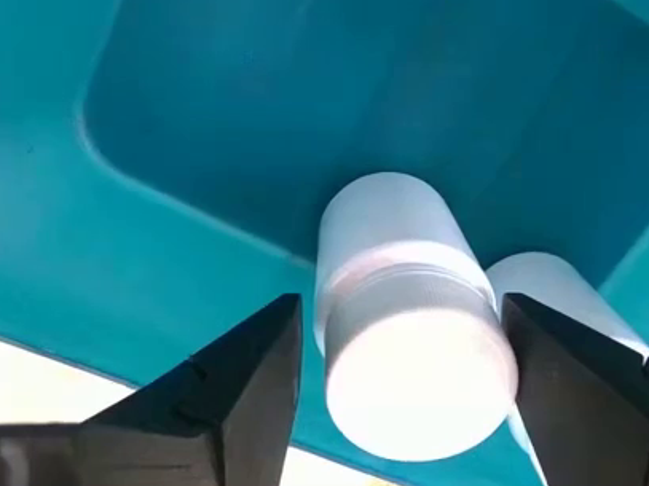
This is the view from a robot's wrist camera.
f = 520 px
### I'd like the distance from the camera to the spot at [243, 99].
14.2cm.

### Distance of the upright white pill bottle at [407, 332] from the lens?
8.5cm.

### Find the depth of the spot at [503, 141].
14.6cm.

